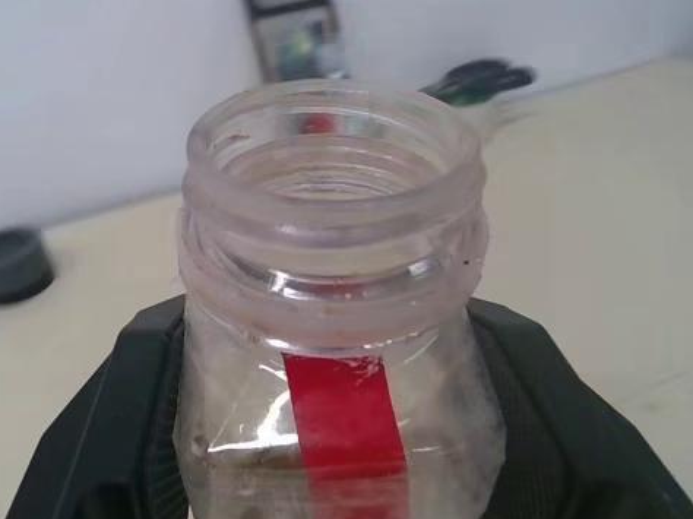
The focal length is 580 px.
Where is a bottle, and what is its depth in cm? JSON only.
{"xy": [341, 433], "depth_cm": 6.4}
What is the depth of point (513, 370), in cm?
7.1
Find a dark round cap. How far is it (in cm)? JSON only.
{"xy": [6, 265], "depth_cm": 42.7}
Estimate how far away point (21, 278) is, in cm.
43.0
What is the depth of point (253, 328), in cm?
6.9
